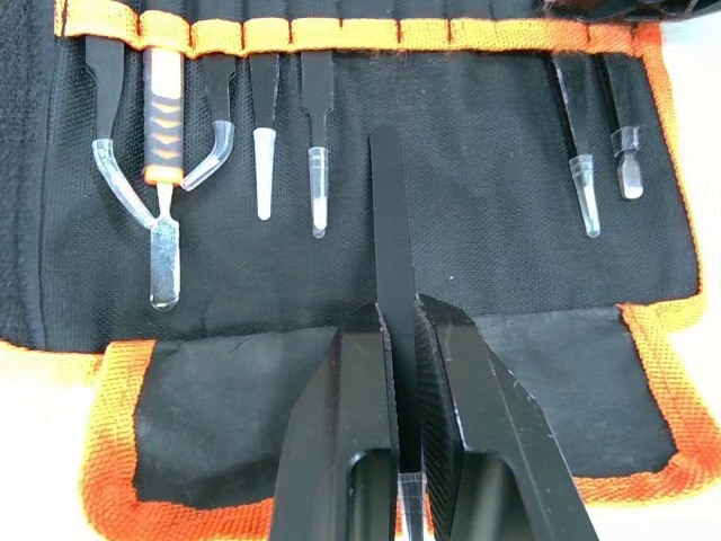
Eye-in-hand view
[INFO] real distance the point at column 442, row 239 to the point at column 175, row 179: 7.2 cm
[INFO] the point at column 175, row 179 camera range: 11.3 cm
[INFO] depth reading for the point at column 304, row 437: 6.3 cm
[INFO] the point at column 165, row 401 depth value: 10.0 cm
